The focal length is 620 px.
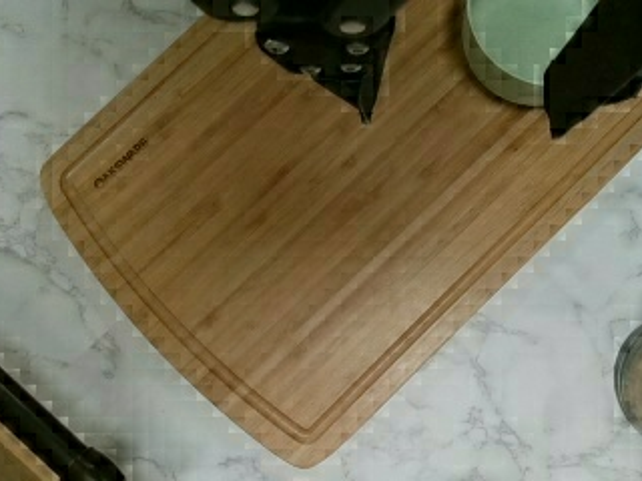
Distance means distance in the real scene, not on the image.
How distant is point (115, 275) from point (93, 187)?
0.068 m

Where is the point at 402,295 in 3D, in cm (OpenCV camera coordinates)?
(5.8, 3.9, 44.1)

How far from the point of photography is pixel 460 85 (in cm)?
45.7

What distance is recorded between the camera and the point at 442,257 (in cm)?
44.3

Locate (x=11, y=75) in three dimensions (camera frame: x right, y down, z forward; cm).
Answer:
(-23.8, -12.7, 48.4)

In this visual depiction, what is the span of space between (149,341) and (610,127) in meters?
0.373

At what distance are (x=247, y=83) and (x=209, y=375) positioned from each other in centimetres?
21.6

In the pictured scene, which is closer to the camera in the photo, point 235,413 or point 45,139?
point 235,413

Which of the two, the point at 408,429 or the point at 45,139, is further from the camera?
the point at 45,139

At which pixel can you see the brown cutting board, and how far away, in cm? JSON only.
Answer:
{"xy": [309, 261], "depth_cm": 44.6}

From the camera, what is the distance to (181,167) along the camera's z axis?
46.0 centimetres

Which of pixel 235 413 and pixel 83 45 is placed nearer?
pixel 235 413

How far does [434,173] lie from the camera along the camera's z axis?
1.477 feet

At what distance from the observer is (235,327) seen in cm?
44.1

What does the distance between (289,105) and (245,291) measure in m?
0.142

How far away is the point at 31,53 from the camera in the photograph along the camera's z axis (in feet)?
1.592

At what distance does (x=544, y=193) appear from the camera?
447 millimetres

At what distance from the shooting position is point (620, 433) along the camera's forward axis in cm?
43.2
